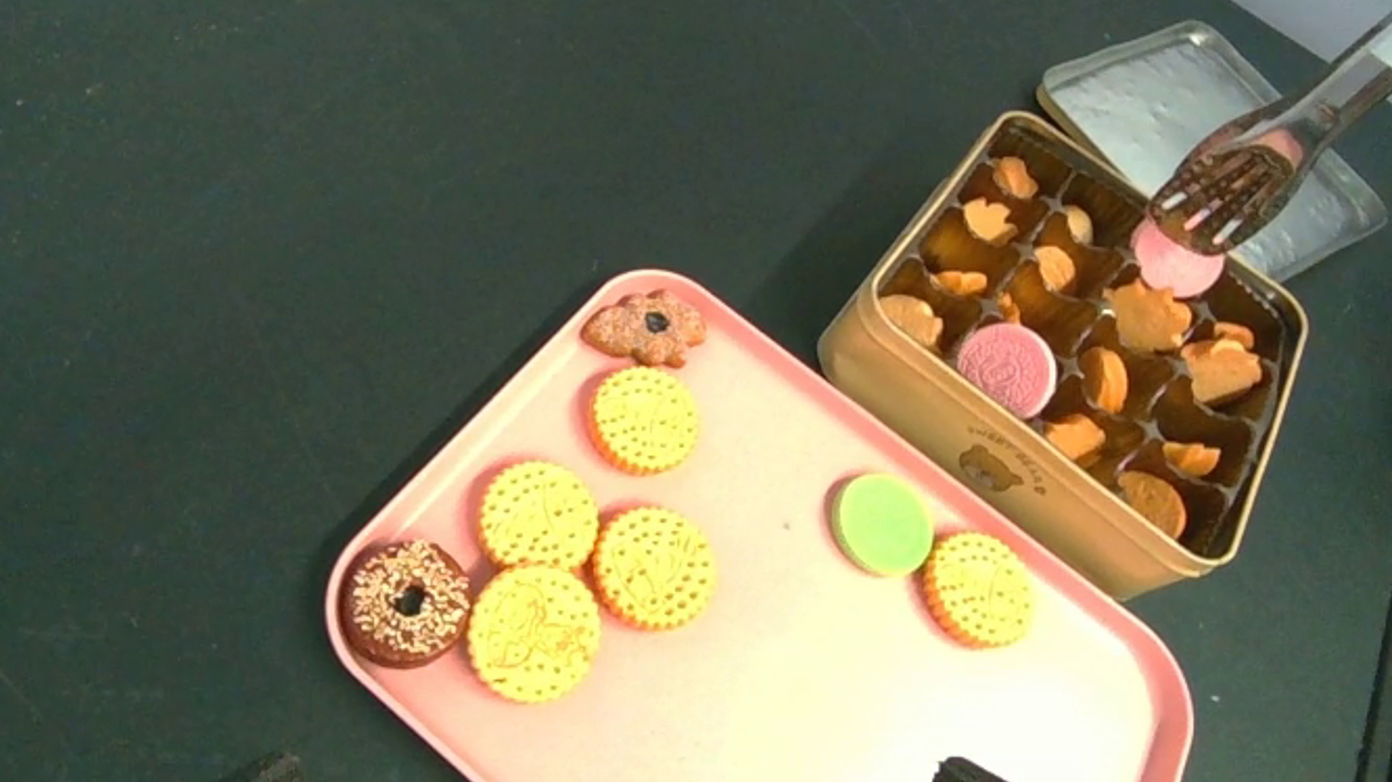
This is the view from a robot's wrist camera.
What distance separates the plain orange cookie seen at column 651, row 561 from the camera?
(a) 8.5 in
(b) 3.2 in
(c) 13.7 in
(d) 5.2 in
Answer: c
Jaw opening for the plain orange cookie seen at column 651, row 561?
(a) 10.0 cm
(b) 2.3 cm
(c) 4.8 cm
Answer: c
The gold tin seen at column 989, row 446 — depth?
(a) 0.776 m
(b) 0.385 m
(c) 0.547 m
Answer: b
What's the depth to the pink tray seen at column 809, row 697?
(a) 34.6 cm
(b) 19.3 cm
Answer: a
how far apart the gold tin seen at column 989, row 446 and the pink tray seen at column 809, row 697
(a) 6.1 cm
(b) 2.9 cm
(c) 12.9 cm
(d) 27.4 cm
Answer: c
